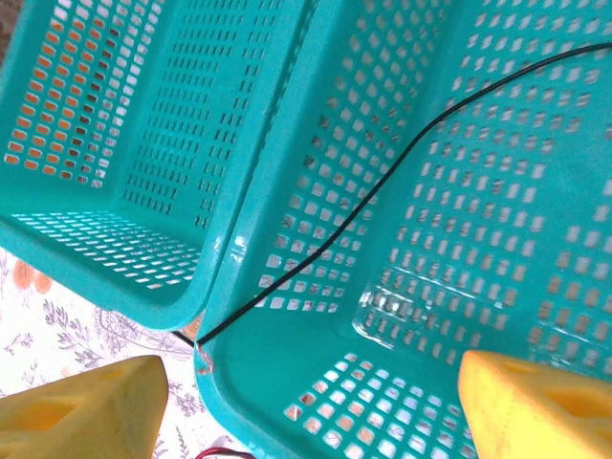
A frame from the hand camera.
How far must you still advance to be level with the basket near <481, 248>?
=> Approx. 12.8 centimeters
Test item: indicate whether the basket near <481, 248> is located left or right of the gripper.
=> Right
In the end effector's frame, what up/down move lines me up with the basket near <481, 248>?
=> Down by 3.3 centimeters
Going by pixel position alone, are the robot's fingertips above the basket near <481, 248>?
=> No
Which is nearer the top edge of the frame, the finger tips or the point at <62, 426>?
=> The finger tips
